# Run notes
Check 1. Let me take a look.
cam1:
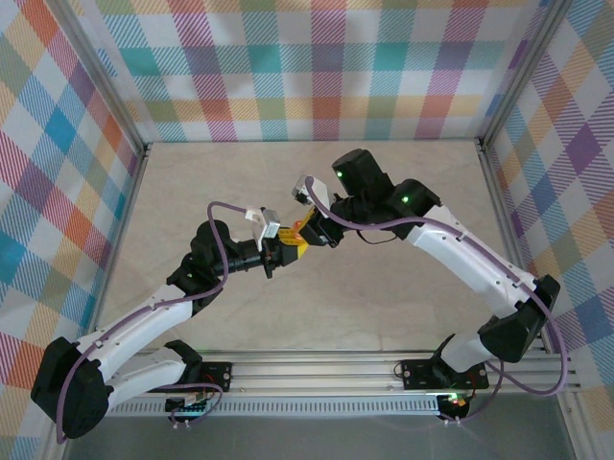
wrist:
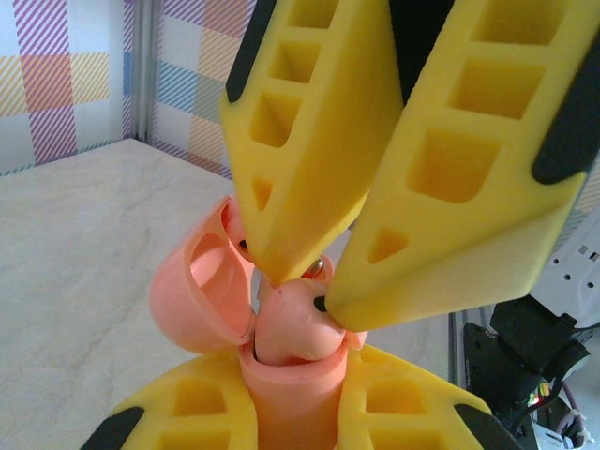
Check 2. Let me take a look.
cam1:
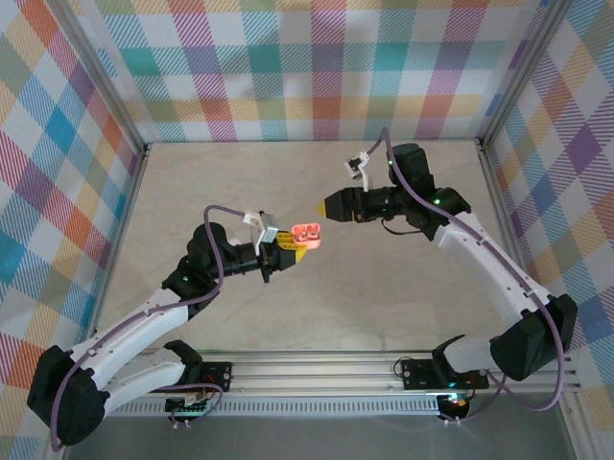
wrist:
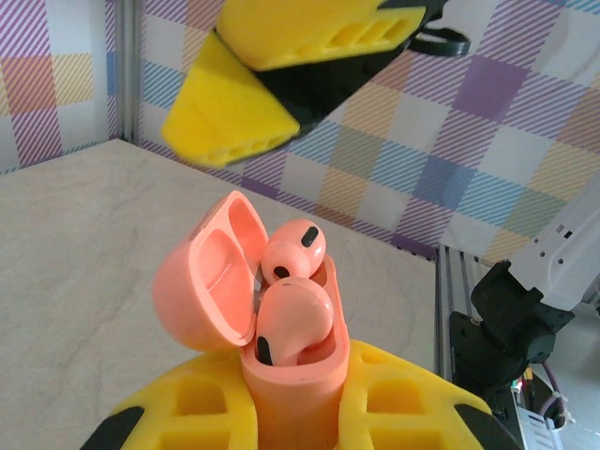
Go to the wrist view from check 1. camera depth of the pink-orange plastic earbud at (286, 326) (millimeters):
64
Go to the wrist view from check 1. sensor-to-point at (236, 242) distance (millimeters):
86
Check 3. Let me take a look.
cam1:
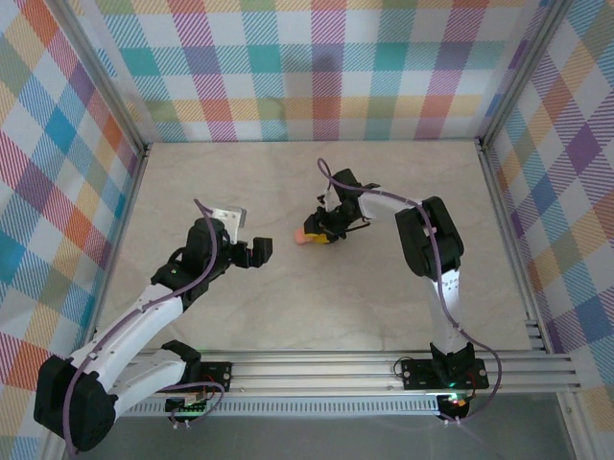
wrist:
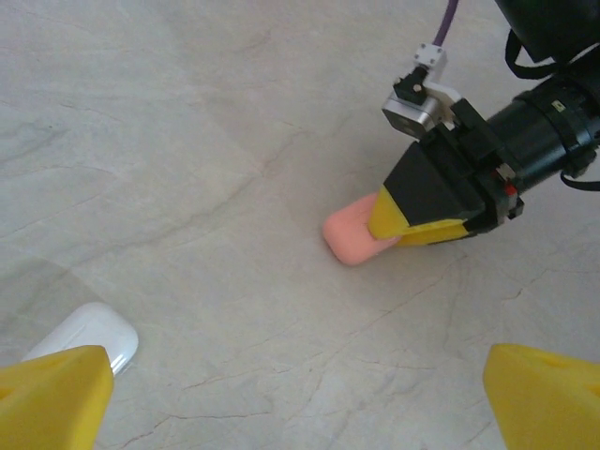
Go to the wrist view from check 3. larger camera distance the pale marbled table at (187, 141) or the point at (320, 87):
point at (320, 87)
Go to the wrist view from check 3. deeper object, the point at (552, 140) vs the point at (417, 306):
point at (417, 306)
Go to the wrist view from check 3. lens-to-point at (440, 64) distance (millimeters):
272
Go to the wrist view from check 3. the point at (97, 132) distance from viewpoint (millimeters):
300
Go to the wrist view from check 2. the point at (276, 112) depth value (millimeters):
161
